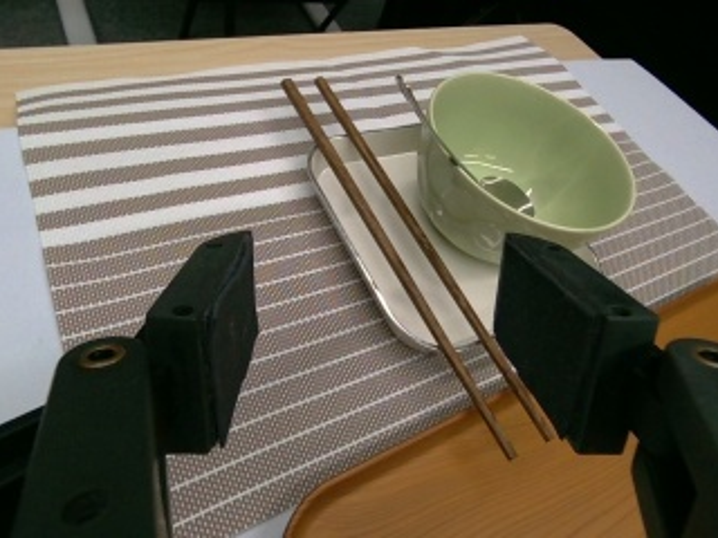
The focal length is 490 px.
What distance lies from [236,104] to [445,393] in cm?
22.4

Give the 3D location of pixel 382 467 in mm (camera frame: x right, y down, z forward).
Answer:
(10, 83, 203)

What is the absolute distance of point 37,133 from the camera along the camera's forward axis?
10.30 inches

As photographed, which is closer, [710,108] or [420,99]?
[420,99]

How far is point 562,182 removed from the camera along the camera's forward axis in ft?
1.010

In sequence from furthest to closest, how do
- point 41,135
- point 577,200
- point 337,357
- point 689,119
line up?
point 689,119 > point 577,200 > point 41,135 > point 337,357

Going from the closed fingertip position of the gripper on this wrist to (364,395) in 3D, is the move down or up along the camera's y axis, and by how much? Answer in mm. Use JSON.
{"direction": "down", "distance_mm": 64}

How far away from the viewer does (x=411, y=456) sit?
0.212m

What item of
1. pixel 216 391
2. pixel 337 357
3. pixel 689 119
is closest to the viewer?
pixel 216 391

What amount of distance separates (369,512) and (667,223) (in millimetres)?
317

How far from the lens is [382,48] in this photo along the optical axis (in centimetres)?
44.6

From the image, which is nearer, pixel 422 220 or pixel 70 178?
pixel 70 178

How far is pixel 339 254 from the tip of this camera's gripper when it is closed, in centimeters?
16.4

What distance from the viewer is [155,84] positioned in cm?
32.6

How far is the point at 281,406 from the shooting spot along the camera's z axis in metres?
0.214

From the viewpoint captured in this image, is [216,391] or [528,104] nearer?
[216,391]

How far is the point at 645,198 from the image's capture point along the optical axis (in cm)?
38.1

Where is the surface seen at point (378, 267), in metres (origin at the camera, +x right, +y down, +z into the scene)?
(0.010, -0.001, 0.269)

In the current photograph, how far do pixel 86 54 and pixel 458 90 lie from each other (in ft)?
0.852

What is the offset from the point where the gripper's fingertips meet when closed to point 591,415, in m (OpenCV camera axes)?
(0.036, 0.029, -0.028)

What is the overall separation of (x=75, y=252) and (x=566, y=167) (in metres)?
0.281

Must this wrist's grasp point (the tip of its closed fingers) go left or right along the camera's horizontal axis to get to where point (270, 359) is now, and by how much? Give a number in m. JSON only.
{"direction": "left", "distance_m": 0.043}

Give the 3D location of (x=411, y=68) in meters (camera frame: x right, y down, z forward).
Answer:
(0.043, -0.164, 0.399)

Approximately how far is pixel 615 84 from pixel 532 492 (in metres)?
0.427

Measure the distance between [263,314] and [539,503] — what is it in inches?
6.00

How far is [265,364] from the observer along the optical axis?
22.3 centimetres

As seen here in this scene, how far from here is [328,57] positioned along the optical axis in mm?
412
